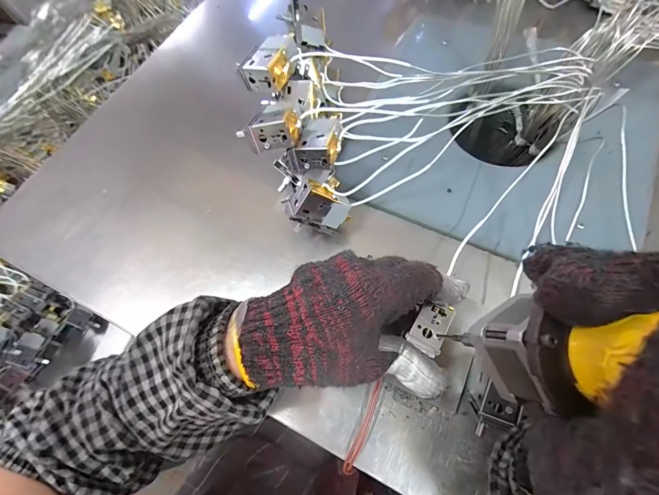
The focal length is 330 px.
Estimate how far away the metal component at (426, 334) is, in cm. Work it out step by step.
Edges: (451, 306), (424, 354)
Physical size ≈ 3.7 cm
Apparent size = √((451 - 424)² + (354 - 306)²) = 55 px
Depth = focal length × physical size / apparent size = 330 × 3.7 / 55 = 22.2 cm
